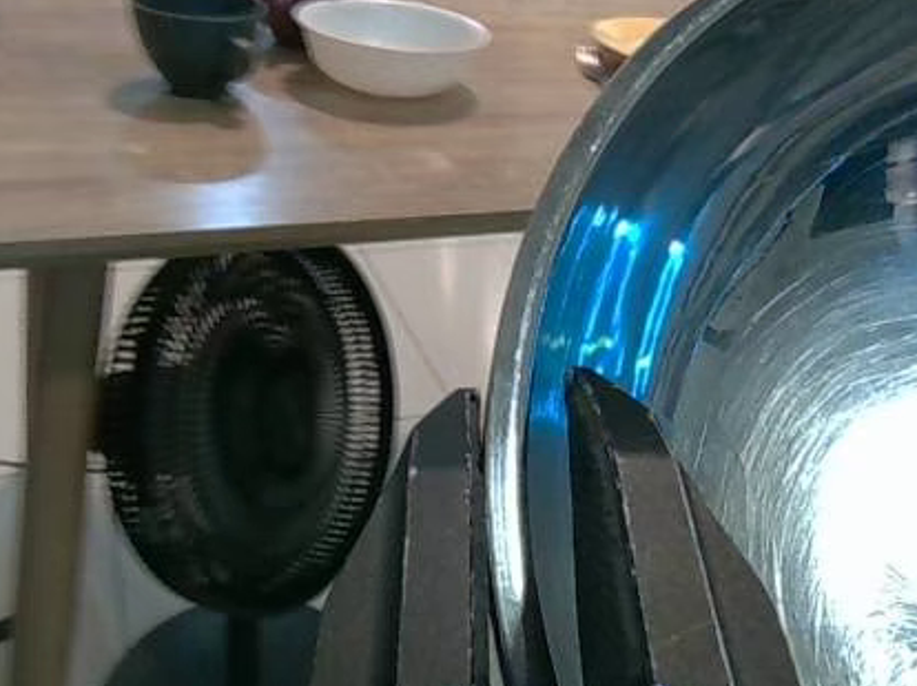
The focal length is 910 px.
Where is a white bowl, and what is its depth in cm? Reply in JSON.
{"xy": [359, 45], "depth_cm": 65.0}
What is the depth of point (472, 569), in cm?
7.4
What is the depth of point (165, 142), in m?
0.550
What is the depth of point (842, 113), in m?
0.128
